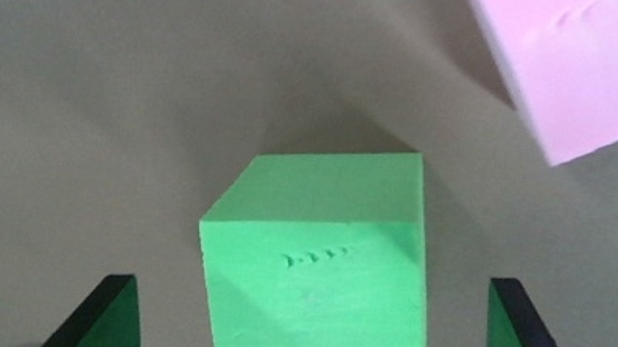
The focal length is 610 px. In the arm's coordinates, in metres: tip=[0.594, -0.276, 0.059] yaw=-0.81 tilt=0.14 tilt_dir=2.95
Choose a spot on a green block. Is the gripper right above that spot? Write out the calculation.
Green block: pixel (315, 304)
Spot straight below the gripper: (316, 301)
Gap right in the picture: about -0.001 m
Gap up in the picture: about -0.001 m
Picture right, in the arm's axes = (cos(yaw), sin(yaw)) = (cos(-0.81), sin(-0.81)) = (0.689, -0.724)
Picture up, in the arm's axes = (-sin(yaw), cos(yaw)) = (0.724, 0.689)
Move = gap right * picture right + gap up * picture up = -0.001 * (0.689, -0.724) + (-0.001) * (0.724, 0.689) = (-0.001, 0.000) m
Goal = tip + move = (0.594, -0.276) + (-0.001, 0.000) = (0.593, -0.276) m
Distance to move = sqrt((-0.001)^2 + 0.000^2) = 0.001 m
Lined up (within 0.02 m)? 0.001 < 0.02, so yes
